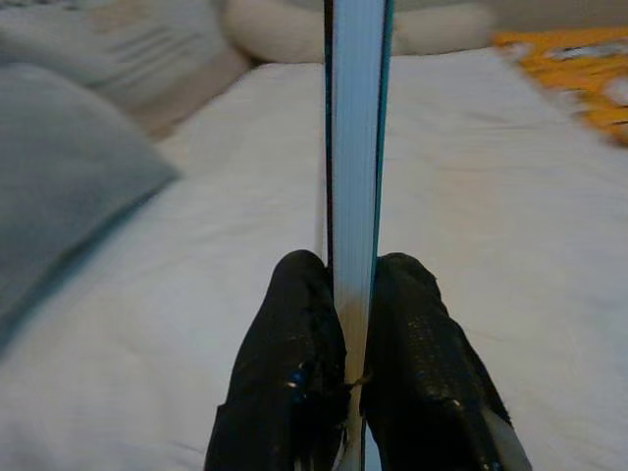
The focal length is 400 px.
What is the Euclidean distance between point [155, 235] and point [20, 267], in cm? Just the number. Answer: 14.7
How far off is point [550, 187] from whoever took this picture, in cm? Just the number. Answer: 50.3
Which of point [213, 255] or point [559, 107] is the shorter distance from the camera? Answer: point [213, 255]
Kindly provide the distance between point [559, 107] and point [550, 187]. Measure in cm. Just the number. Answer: 28.9
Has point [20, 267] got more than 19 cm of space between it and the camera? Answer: yes
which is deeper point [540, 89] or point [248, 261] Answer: point [540, 89]
